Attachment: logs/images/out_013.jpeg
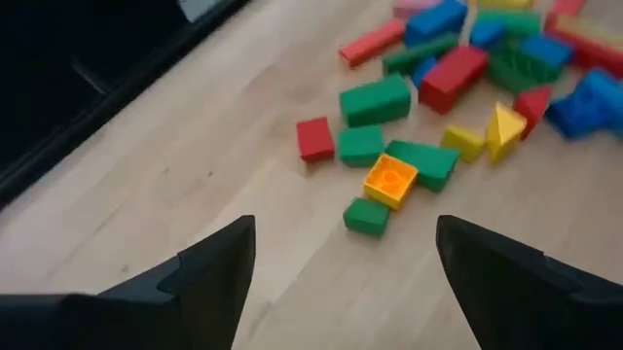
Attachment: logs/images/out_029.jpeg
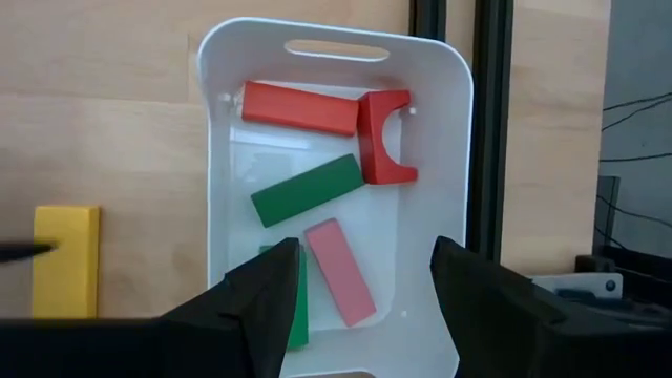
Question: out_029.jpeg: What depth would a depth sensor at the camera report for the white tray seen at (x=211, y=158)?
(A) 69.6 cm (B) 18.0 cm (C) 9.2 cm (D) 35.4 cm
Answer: B

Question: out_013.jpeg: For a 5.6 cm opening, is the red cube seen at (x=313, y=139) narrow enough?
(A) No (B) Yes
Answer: B

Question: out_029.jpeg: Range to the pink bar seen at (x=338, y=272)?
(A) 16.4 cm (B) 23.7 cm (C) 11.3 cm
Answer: B

